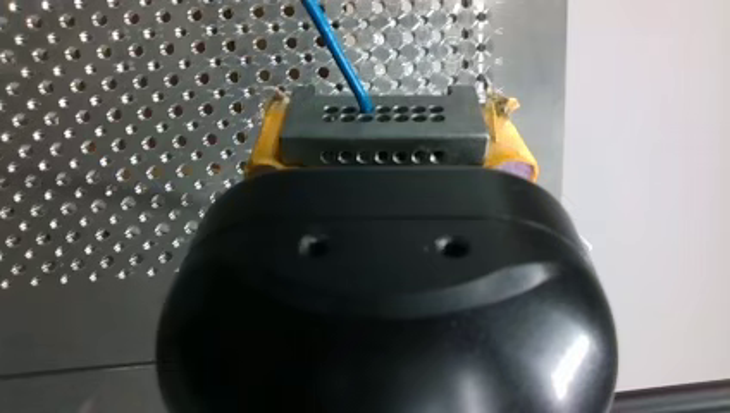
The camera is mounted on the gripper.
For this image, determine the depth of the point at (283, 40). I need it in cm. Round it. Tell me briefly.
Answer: The depth of the point at (283, 40) is 35 centimeters.
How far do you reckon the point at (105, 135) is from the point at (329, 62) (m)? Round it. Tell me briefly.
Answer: The real-world distance between the point at (105, 135) and the point at (329, 62) is approximately 0.16 meters.
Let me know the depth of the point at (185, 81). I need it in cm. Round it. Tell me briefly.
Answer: The distance between the lens and the point at (185, 81) is 35 centimeters.
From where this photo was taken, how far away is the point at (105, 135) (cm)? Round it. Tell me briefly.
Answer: The point at (105, 135) lies at roughly 35 centimeters from the camera.
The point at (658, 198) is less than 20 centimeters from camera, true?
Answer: No
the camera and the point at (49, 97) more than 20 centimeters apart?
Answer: Yes
